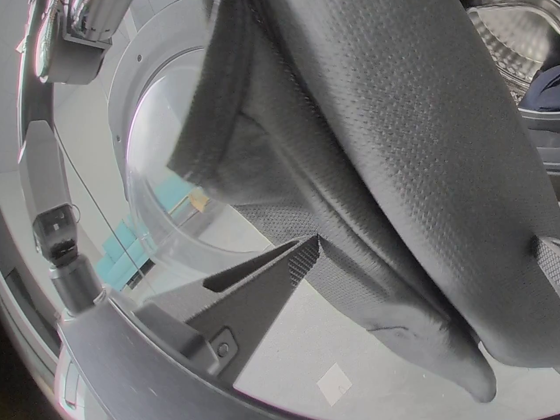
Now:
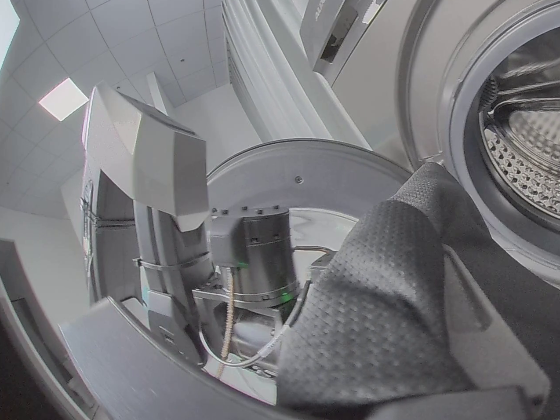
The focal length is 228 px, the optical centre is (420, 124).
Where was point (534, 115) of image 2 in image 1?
[490, 13]
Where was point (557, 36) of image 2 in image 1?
out of view
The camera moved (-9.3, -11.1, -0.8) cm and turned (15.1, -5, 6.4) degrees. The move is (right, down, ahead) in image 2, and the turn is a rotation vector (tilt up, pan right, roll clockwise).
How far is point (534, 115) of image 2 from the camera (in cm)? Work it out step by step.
In image 1: (490, 13)
Lens distortion: too large to triangulate
Depth ≈ 48.9 cm
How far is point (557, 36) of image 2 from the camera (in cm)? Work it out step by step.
In image 1: out of view, so can't triangulate
Depth ≈ 37.2 cm
